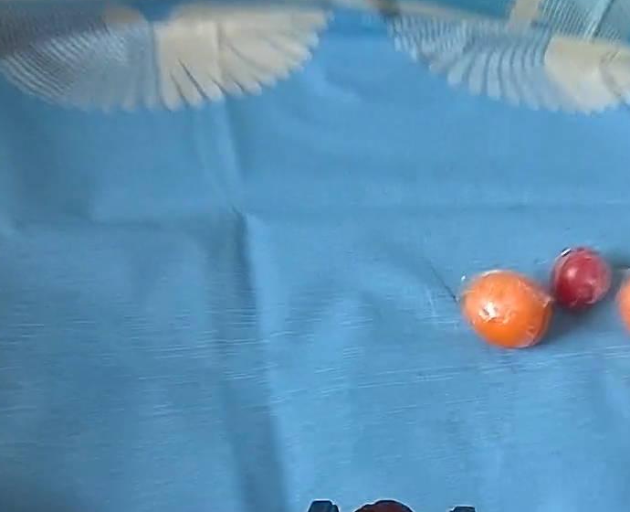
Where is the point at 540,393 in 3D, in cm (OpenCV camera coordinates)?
(10.1, 6.0, 28.7)

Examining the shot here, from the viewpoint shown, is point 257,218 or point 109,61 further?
point 109,61

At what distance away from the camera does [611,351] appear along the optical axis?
30.9 cm

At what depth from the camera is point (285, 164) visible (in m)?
0.39

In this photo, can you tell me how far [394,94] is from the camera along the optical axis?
17.95 inches

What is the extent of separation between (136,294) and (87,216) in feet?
0.21

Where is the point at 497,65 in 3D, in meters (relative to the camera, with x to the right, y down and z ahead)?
(0.137, -0.151, 0.501)

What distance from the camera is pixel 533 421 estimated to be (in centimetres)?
27.5

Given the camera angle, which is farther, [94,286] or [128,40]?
[128,40]

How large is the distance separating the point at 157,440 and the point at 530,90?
376 mm

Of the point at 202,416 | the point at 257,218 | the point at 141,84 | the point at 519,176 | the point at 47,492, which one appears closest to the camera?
the point at 47,492

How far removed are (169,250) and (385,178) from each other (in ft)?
0.43

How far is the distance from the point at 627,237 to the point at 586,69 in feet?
0.69

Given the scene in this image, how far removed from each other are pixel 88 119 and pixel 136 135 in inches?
1.51

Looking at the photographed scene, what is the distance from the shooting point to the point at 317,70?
1.534ft

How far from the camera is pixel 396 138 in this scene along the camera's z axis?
0.42 metres

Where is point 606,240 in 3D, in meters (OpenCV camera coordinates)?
(0.169, -0.012, 0.372)

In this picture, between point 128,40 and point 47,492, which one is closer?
point 47,492

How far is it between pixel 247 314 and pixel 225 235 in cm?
5.3

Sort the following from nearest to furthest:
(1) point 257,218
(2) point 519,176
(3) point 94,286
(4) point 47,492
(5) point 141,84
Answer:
(4) point 47,492 → (3) point 94,286 → (1) point 257,218 → (2) point 519,176 → (5) point 141,84

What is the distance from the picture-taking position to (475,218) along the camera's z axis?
371 millimetres

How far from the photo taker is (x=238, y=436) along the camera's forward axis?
0.26 meters

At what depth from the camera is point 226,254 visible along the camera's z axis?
1.091ft
